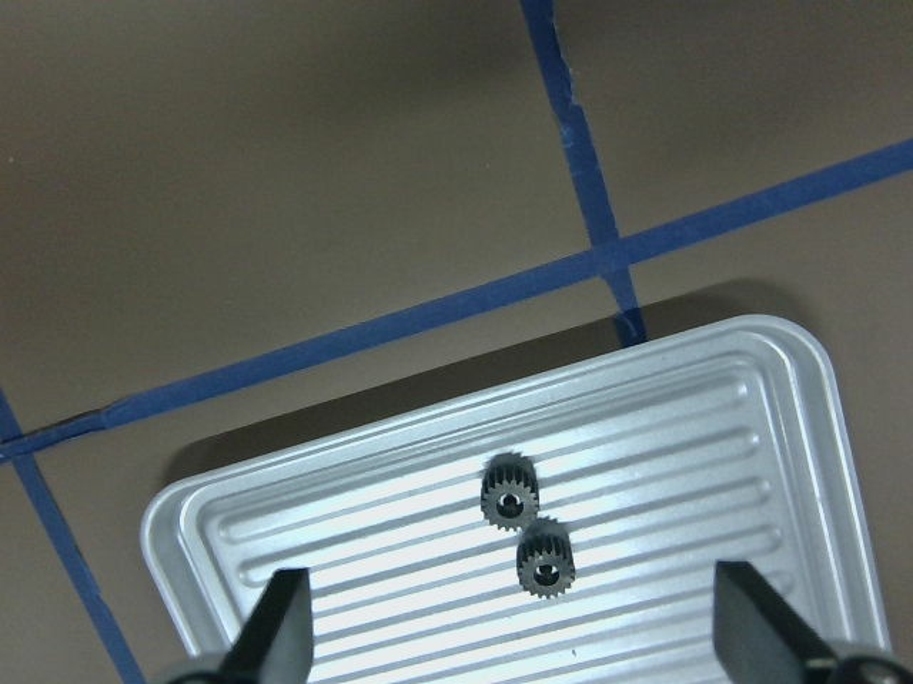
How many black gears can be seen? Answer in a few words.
Two black gears.
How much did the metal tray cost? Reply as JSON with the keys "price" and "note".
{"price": null, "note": "The photo doesn't show what the tray cost, so I can't tell."}
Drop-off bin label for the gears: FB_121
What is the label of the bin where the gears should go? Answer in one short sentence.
The gears should go in the bin labelled FB_121.
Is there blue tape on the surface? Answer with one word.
Yes
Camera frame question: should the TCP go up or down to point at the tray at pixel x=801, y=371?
up
